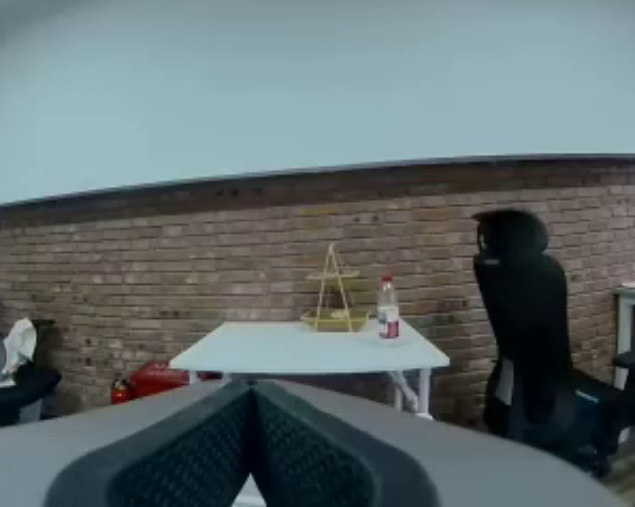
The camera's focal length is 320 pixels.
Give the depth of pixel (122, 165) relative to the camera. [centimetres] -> 134.4
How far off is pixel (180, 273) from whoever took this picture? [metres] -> 1.477
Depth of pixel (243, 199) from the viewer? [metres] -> 1.480
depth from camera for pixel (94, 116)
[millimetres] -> 1340
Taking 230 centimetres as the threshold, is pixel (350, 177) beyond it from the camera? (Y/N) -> N
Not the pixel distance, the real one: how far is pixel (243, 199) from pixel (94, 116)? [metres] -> 0.936
